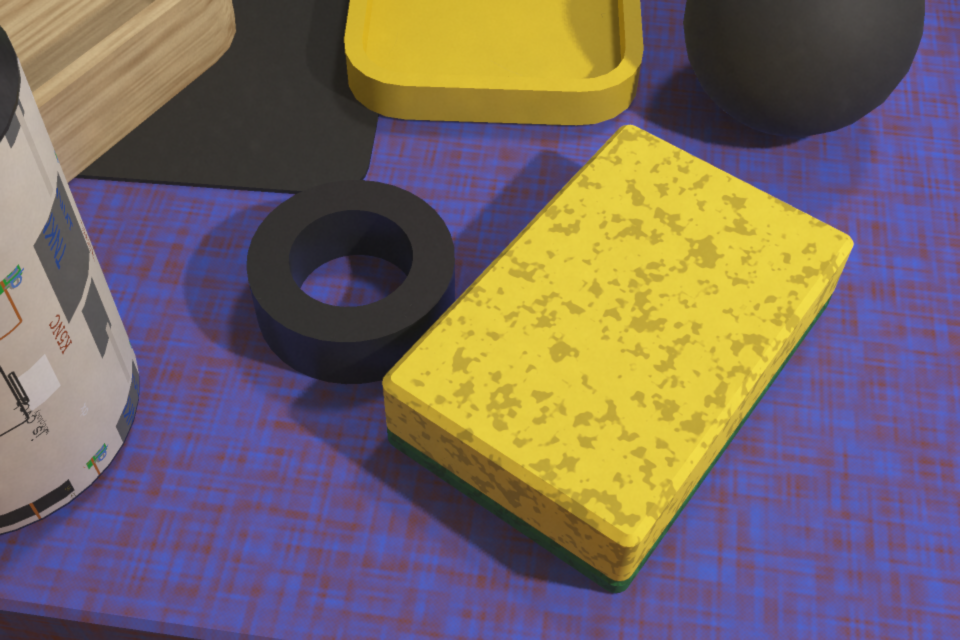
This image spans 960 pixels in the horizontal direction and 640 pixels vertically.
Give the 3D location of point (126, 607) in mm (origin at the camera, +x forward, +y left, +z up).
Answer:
(269, 80, -65)

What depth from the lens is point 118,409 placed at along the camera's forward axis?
0.282 meters

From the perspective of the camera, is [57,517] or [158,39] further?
[158,39]

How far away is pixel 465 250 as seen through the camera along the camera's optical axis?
1.089ft

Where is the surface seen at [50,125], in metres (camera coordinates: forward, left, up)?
(0.325, 0.118, 0.053)

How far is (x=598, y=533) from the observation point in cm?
25.5

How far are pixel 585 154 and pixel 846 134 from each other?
0.081 m

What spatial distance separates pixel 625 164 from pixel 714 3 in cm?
5.3

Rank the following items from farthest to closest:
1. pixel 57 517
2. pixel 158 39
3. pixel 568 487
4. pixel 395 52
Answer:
pixel 395 52, pixel 158 39, pixel 57 517, pixel 568 487

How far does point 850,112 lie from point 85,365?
0.212 meters

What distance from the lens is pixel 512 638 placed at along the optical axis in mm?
267

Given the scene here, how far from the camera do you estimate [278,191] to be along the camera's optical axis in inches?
13.50

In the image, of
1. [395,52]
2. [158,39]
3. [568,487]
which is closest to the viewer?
[568,487]

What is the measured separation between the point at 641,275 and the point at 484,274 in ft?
0.127

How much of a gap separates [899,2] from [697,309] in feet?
0.340

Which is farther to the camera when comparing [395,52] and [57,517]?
[395,52]

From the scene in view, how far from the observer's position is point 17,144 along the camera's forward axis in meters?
0.215

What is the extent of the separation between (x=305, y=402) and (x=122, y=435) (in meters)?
0.045

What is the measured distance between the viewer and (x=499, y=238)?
33.5 cm

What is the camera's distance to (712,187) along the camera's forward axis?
310mm

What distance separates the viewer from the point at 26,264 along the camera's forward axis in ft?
0.746

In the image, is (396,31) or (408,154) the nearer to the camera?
(408,154)

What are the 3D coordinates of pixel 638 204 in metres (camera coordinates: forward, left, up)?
(0.306, -0.041, 0.030)
